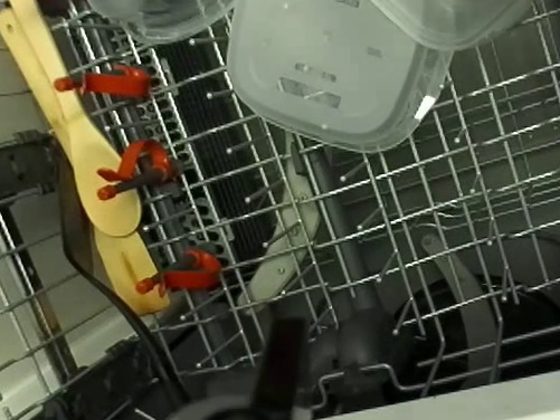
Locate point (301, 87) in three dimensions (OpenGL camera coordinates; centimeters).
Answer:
(1.7, 8.9, -61.1)

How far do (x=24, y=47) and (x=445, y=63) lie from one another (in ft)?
1.27

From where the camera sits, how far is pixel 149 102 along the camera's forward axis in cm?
75.1

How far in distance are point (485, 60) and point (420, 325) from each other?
22.6cm

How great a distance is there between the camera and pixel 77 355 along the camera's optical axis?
809 mm

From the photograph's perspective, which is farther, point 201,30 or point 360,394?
point 201,30

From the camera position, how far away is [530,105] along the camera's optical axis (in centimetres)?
63.3

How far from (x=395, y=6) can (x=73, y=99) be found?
32.7cm

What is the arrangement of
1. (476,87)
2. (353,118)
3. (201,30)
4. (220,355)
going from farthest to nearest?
(220,355)
(201,30)
(476,87)
(353,118)

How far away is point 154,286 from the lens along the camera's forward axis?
716mm

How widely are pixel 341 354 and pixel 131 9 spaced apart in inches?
12.95

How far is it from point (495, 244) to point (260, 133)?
23.3 cm

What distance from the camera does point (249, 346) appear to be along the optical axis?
30.92 inches

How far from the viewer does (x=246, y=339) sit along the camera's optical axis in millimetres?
783

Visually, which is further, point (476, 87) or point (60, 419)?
point (60, 419)

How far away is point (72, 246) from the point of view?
2.528ft

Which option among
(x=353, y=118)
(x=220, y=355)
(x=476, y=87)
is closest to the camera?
(x=353, y=118)

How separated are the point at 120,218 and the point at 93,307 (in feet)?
0.54

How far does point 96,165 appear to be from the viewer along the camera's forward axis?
0.76 meters

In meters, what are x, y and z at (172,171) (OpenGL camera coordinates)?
(-0.093, 0.033, -0.747)

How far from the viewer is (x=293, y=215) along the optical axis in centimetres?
76.3

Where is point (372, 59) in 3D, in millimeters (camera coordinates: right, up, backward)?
(67, 107, -593)

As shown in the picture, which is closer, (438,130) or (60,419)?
(438,130)
